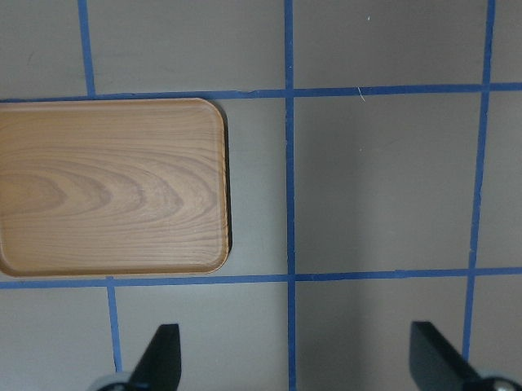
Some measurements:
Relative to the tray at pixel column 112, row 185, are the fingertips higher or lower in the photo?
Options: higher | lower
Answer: lower
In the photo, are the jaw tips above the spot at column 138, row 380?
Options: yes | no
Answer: yes
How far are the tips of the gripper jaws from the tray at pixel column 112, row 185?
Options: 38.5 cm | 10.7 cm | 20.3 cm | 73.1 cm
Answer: 38.5 cm
